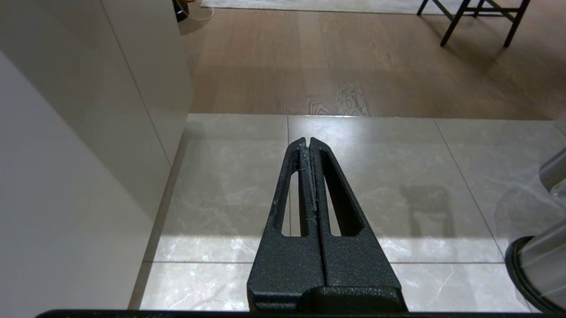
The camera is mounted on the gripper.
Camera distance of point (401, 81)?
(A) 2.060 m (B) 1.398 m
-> B
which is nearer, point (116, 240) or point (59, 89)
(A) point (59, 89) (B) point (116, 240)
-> A
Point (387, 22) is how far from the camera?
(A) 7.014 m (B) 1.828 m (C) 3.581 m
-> B
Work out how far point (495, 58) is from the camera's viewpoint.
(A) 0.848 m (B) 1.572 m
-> B
